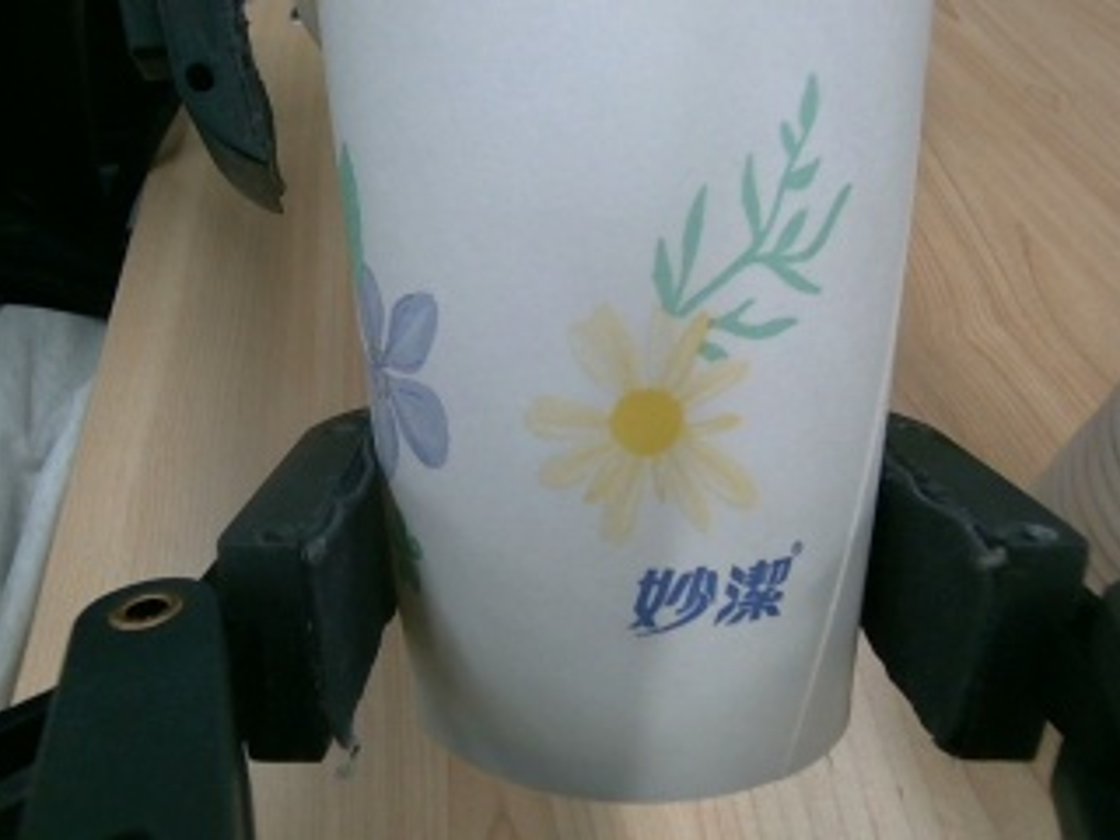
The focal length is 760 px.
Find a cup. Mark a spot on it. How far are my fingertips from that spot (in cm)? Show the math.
Where the fingertips would meet: at (610, 477), depth ≈ 11.2 cm
Cup: at (628, 166), depth ≈ 5.8 cm
Forward = object depth − fingertip depth = 5.8 − 11.2 = -5.4 cm
Right of the fingertips ≈ -0.3 cm
Down from the fingertips ≈ -2.8 cm
Straight-line distance = √(forward² + right² + down²) = √((-5.4)² + (-0.3)² + (-2.8)²) = 6.1 cm
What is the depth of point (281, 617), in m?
0.066
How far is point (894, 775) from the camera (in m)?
0.181
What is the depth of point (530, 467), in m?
0.068
